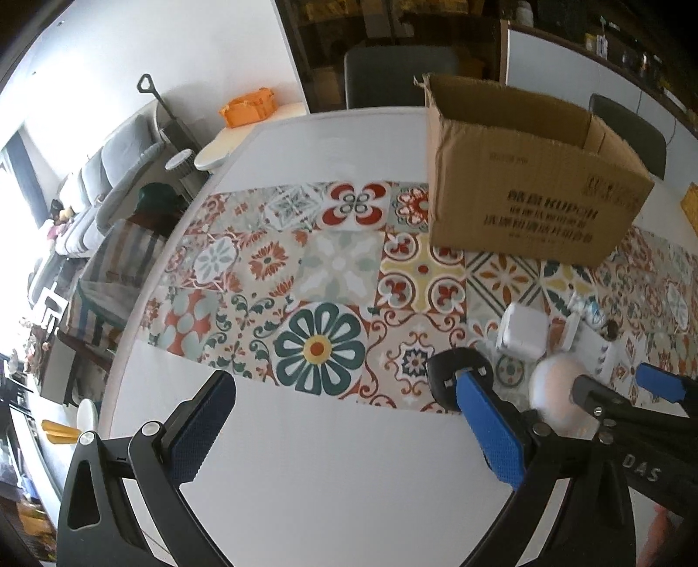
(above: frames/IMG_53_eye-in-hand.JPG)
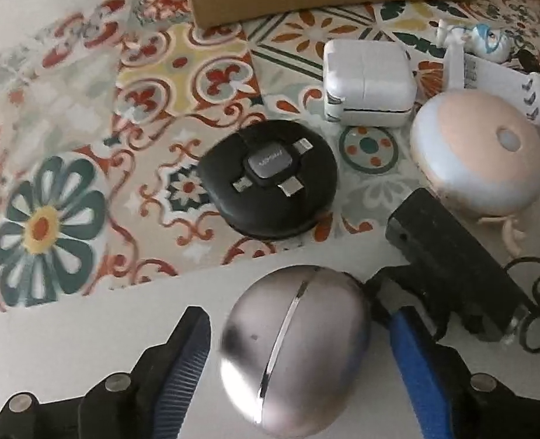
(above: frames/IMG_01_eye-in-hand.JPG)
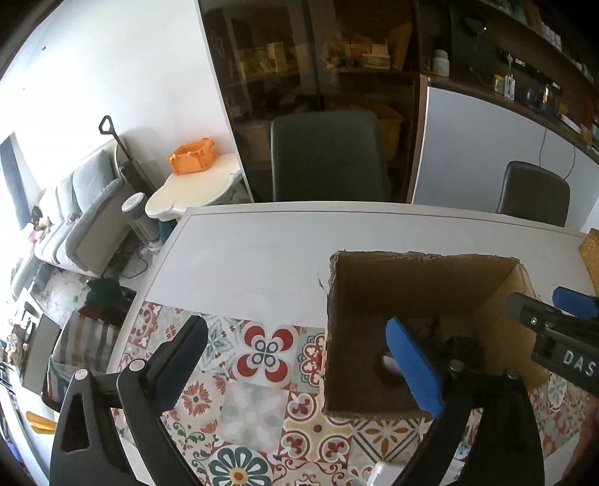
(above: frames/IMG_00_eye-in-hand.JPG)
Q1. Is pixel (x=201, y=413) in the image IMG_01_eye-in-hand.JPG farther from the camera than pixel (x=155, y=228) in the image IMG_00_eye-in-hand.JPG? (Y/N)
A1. N

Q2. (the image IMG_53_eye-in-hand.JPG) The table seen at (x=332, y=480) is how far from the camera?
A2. 18.8 cm

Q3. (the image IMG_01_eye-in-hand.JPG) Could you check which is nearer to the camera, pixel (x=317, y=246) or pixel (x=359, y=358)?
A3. Pixel (x=359, y=358)

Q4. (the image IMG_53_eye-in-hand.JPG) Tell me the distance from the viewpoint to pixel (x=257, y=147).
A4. 49.0 cm

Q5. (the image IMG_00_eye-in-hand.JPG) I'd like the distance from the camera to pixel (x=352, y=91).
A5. 78.5 cm

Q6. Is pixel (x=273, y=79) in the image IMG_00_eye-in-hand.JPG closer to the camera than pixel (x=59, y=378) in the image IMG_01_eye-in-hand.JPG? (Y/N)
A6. N

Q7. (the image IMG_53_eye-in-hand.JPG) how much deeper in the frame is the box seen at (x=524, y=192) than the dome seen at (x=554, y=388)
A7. 2.4 cm

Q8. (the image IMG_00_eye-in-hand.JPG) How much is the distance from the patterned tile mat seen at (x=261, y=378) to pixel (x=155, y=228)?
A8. 143.0 cm

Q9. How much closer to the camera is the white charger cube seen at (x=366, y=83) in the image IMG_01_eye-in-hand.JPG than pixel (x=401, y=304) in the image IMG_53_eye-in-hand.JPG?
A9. 10.5 cm

